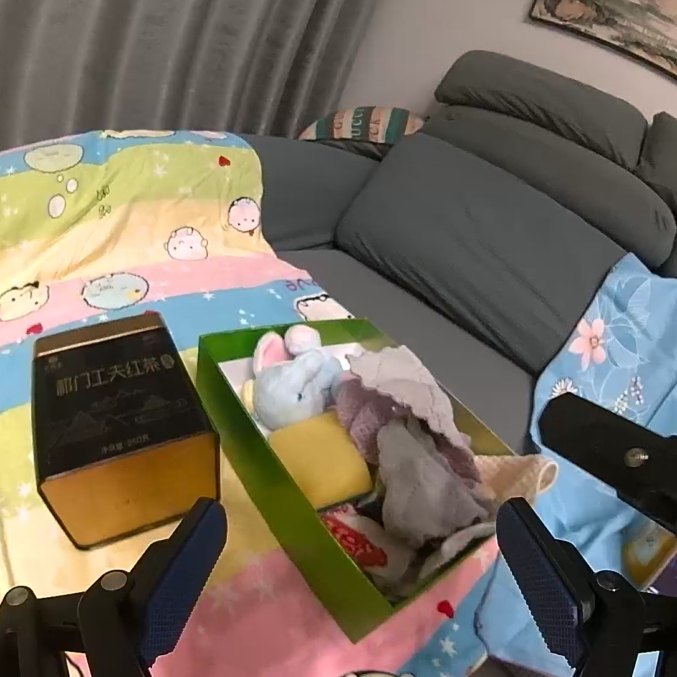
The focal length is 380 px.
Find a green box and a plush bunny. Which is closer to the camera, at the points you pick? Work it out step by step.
Green box: at (333, 575), depth ≈ 21.4 cm
Plush bunny: at (295, 384), depth ≈ 31.0 cm
Compare the depths: 21.4 < 31.0
Closer to the camera: green box
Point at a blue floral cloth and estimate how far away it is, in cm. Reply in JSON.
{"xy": [655, 353], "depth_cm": 56.0}
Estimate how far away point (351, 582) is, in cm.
20.0
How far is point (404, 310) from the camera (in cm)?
69.3
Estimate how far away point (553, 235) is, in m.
0.63
